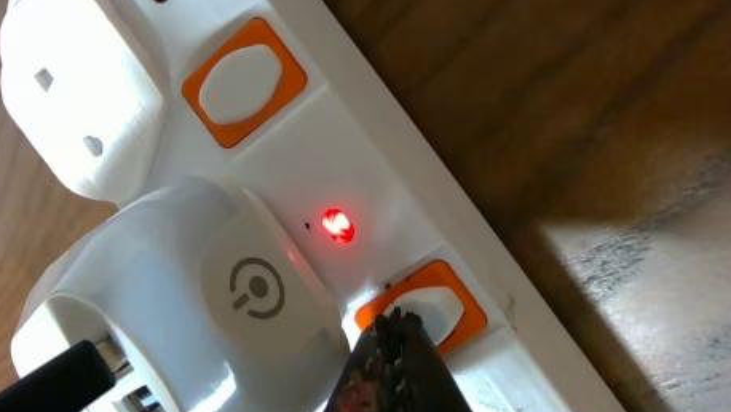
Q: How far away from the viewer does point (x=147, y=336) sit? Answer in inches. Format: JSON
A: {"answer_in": 2.9}
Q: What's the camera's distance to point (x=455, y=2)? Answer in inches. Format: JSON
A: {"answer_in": 3.6}
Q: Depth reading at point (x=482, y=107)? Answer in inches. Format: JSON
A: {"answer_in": 3.9}
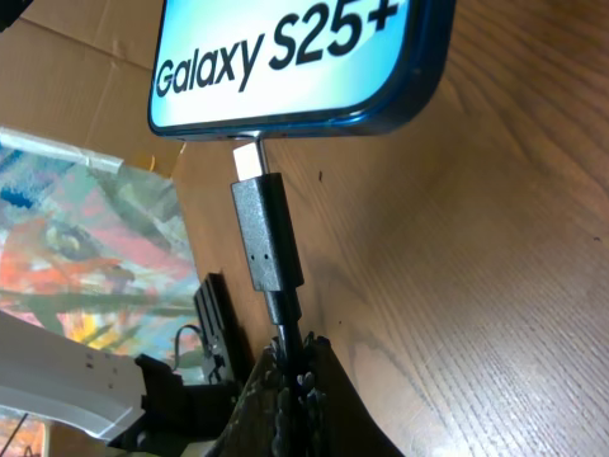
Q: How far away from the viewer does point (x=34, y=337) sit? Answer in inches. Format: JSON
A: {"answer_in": 12.3}
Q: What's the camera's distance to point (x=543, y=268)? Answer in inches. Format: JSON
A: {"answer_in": 11.2}
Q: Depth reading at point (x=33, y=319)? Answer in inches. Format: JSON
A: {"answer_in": 42.4}
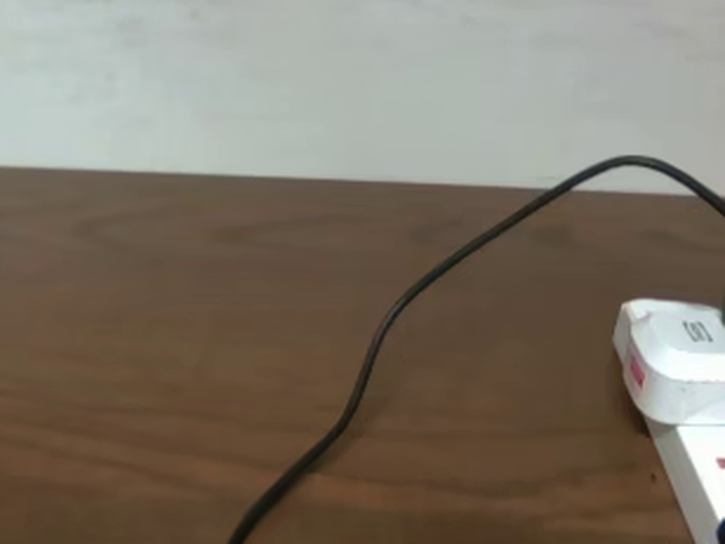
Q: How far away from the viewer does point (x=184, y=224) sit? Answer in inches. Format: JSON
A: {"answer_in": 21.6}
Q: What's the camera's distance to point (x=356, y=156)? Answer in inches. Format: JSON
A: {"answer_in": 24.3}
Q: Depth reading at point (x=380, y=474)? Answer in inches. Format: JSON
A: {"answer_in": 13.3}
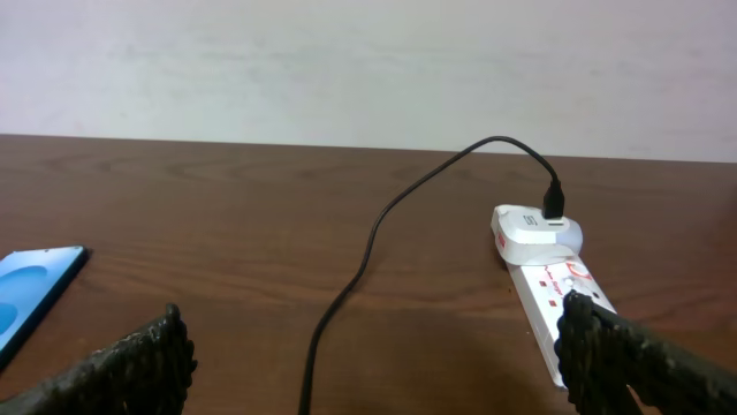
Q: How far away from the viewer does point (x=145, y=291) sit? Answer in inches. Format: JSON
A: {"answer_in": 13.3}
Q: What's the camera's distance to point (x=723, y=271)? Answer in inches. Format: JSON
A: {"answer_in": 14.4}
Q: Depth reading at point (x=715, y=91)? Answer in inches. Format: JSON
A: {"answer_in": 21.2}
